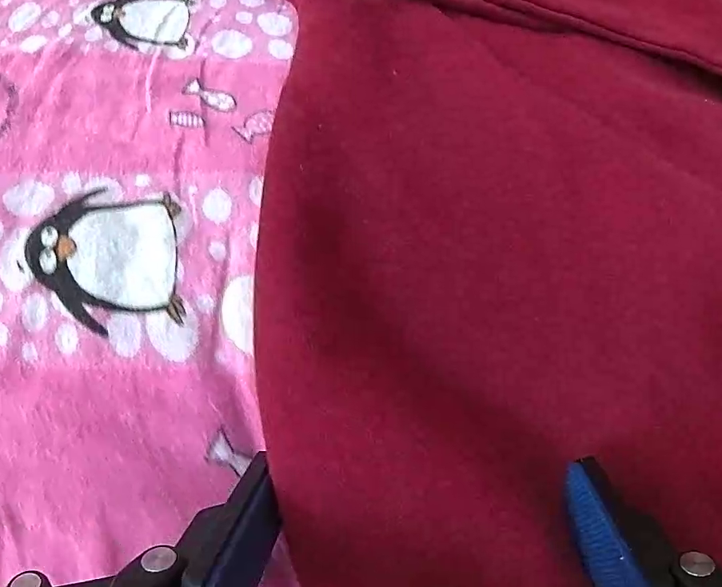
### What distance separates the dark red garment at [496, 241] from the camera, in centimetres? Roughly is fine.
About 15 cm from the camera.

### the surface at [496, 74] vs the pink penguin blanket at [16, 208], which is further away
the surface at [496, 74]

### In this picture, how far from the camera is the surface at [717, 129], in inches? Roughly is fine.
It's 9 in away.

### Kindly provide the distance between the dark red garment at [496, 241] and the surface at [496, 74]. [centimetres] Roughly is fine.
Approximately 10 cm.

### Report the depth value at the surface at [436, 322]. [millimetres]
It's roughly 134 mm from the lens.

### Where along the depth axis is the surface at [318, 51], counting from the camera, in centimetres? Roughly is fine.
19 cm from the camera.

